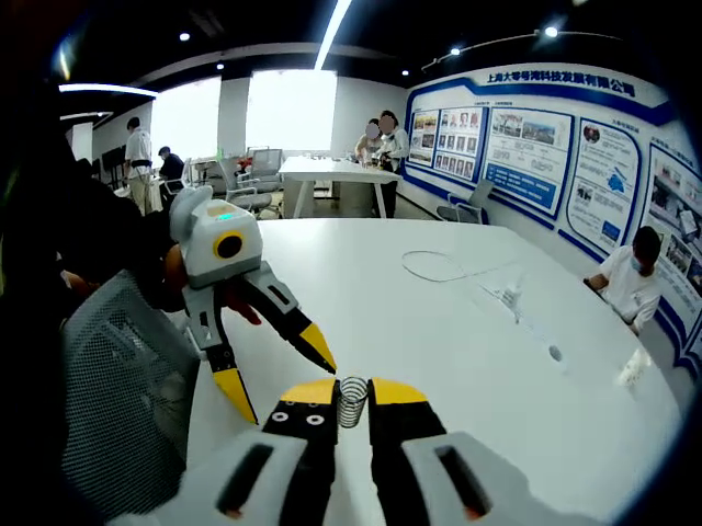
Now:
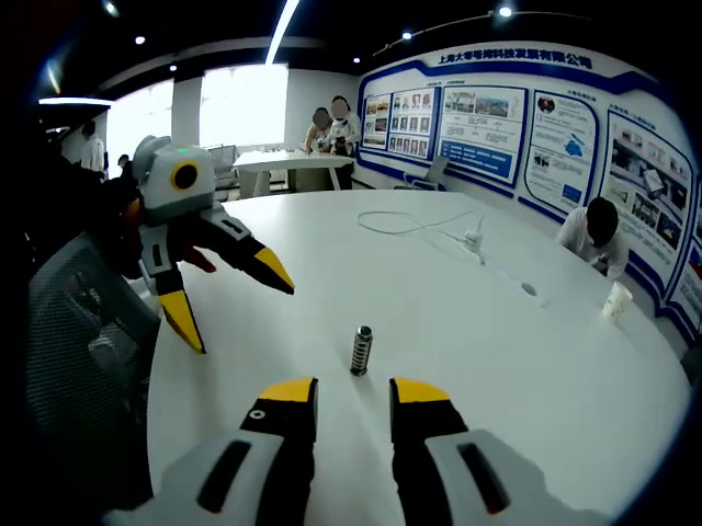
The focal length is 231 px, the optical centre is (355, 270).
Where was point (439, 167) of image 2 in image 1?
[483, 191]
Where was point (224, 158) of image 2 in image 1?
[269, 160]
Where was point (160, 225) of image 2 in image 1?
[205, 288]
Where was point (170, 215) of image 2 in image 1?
[215, 279]
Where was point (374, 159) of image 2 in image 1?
[420, 175]
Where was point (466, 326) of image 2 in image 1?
[487, 395]
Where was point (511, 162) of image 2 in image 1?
[555, 193]
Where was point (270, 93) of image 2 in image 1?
[318, 100]
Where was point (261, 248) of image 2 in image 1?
[307, 324]
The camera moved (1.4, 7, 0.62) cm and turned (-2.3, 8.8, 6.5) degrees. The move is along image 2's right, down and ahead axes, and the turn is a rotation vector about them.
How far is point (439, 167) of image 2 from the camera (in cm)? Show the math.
Match in image 1: (483, 191)
Lens distortion: too large to triangulate
Estimated depth: about 237.2 cm
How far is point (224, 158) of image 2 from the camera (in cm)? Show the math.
Match in image 1: (269, 160)
Lens distortion: too large to triangulate
Estimated depth: about 263.1 cm
